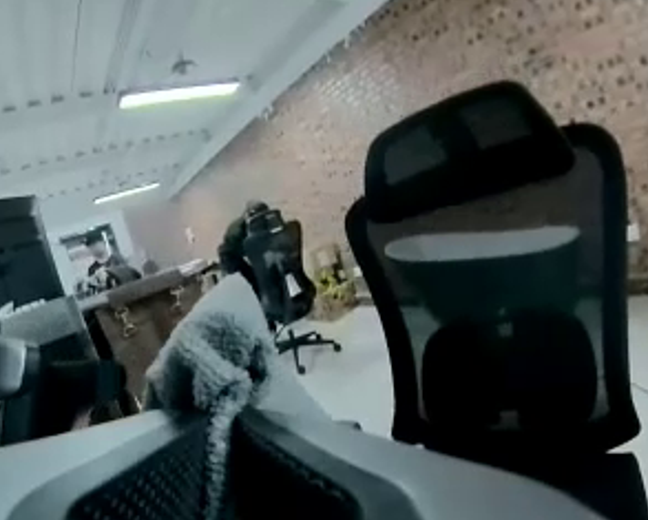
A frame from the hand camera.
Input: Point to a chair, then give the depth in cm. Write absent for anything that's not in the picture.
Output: [514, 273], 57.9 centimetres
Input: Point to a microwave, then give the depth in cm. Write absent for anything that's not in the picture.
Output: absent
